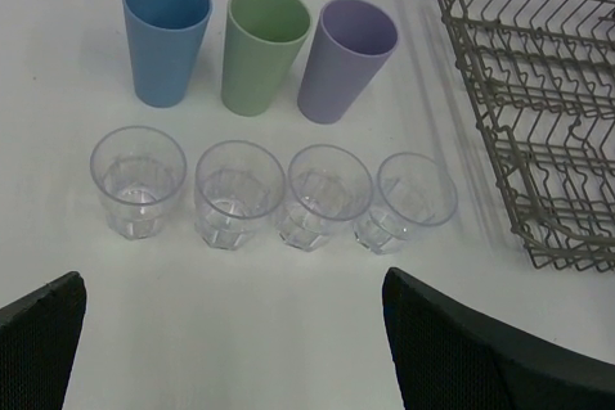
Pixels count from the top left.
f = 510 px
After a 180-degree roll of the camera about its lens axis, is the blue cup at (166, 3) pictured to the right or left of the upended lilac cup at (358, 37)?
right
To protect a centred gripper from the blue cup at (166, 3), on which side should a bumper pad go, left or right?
left
